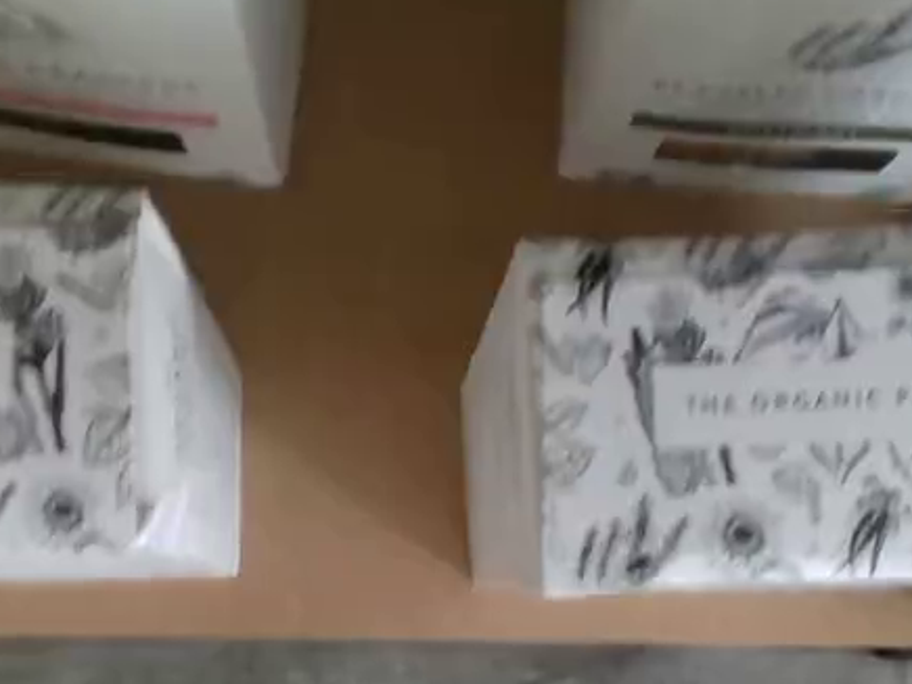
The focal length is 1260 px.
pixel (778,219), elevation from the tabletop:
0.0 in.
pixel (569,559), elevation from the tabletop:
7.3 in.
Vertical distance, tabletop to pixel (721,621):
0.0 in.
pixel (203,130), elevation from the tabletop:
2.0 in.
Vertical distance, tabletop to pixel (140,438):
7.2 in.
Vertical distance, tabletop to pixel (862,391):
7.4 in.
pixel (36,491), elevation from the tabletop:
7.3 in.
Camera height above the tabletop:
15.9 in.
